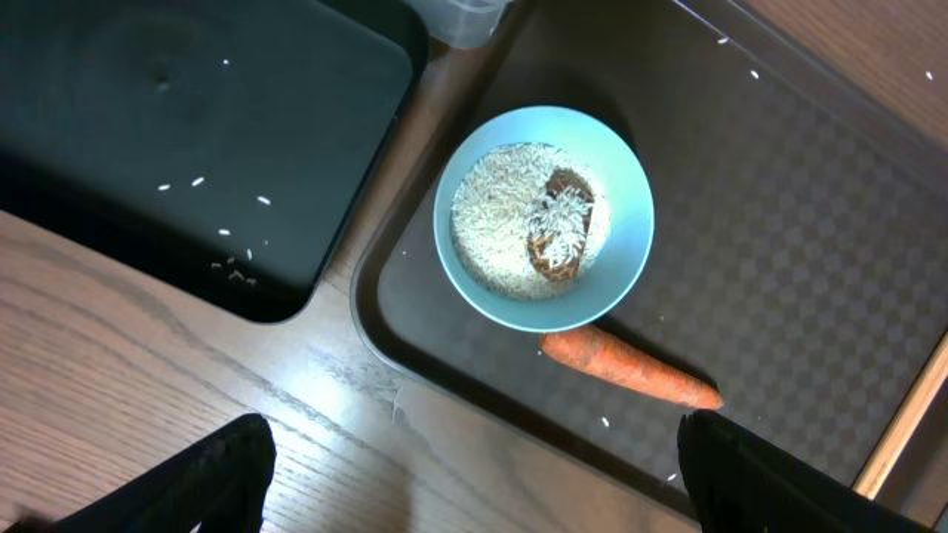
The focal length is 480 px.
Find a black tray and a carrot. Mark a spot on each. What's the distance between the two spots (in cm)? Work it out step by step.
Black tray: at (785, 301), depth ~ 32.6 cm
Carrot: at (584, 348), depth ~ 28.2 cm
Gap across the image ~ 15.0 cm
Depth gap = 32.6 - 28.2 = 4.4 cm
Distance = sqrt(gap across the image**2 + depth gap**2) = sqrt(15.0**2 + 4.4**2) = 15.6 cm
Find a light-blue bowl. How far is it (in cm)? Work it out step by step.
Pixel: (557, 126)
Edges: (544, 107), (544, 330)
Apparent size = 330 - 107 = 223 px
Physical size ~ 12.2 cm
Depth = focal length * physical size / apparent size = 480 * 12.2 / 223 = 26.3 cm
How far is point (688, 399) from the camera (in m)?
0.304
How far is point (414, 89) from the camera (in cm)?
28.9
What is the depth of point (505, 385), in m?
0.310
